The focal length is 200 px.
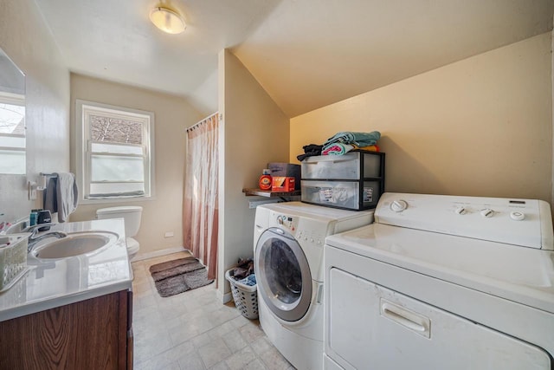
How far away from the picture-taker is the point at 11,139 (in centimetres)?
109

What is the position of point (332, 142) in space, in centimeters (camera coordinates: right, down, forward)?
(40, -31, 147)

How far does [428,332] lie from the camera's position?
0.66 meters

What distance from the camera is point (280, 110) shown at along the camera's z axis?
2.32 m

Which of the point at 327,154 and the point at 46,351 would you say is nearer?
the point at 46,351

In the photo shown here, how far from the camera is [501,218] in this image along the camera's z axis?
3.04ft

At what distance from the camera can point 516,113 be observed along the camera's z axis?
1097mm

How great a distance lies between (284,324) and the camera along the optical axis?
131 cm

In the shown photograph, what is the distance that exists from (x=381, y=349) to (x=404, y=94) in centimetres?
158

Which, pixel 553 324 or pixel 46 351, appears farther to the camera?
pixel 46 351

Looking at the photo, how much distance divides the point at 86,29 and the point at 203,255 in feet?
8.03

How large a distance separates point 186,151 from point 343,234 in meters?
2.81

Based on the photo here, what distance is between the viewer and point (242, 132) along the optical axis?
6.50 ft

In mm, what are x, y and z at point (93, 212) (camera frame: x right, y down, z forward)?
(-2271, 344, 2525)

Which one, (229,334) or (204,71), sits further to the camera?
(204,71)

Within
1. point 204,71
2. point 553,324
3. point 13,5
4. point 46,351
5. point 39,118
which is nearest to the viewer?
point 553,324

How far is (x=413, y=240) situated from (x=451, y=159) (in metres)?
0.73

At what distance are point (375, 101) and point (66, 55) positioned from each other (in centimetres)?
298

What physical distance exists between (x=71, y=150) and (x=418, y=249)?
346 centimetres

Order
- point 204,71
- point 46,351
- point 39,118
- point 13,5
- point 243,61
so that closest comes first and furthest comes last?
point 46,351 < point 13,5 < point 39,118 < point 243,61 < point 204,71

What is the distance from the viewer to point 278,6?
1.40 m

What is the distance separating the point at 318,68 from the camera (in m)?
1.71

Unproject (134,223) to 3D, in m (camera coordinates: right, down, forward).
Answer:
(-1.77, 0.48, 2.53)
